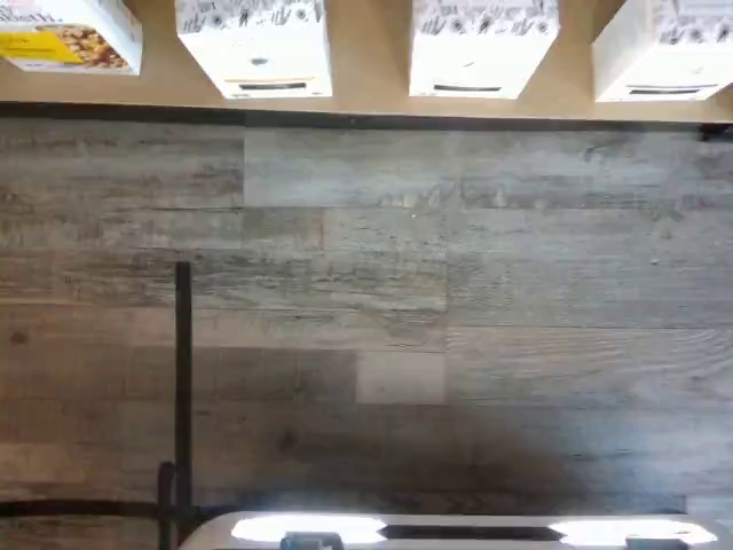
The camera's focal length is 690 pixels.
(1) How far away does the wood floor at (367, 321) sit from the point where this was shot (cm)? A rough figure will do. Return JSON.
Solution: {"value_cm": 83}
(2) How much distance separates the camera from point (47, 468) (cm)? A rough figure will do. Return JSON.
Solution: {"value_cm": 83}
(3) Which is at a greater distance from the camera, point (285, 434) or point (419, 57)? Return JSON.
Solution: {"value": "point (285, 434)"}
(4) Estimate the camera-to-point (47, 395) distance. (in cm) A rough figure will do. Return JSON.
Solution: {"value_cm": 84}
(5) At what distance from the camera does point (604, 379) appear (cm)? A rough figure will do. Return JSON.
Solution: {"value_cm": 83}
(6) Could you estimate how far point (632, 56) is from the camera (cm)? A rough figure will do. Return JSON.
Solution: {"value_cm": 64}
